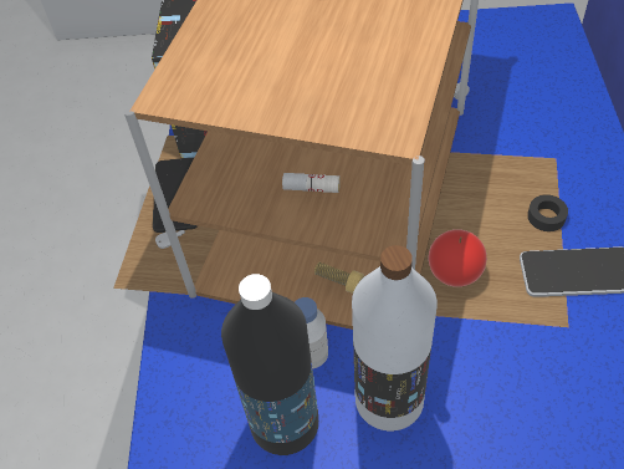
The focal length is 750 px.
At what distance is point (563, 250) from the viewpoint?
1.07 meters

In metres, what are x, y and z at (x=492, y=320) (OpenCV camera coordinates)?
(0.247, 0.117, 1.019)

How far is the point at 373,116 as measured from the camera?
0.77 meters

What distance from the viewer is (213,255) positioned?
1103 millimetres

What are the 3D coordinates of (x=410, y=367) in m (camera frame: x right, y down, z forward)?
(0.107, 0.144, 0.804)

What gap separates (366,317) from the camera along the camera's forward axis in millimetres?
754

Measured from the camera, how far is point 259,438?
2.965 ft

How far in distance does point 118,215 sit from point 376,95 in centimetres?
141.9

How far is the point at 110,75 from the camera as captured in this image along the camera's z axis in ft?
7.97

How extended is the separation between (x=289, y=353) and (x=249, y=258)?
37.3 cm

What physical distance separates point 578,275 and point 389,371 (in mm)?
387

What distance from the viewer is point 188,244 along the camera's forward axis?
1.13 metres

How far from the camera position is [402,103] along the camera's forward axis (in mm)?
774

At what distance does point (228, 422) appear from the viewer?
37.52 inches

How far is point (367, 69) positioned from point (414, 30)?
8.3 centimetres

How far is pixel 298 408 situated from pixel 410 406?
143 millimetres

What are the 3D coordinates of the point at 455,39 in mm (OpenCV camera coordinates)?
(211, -287, 1099)
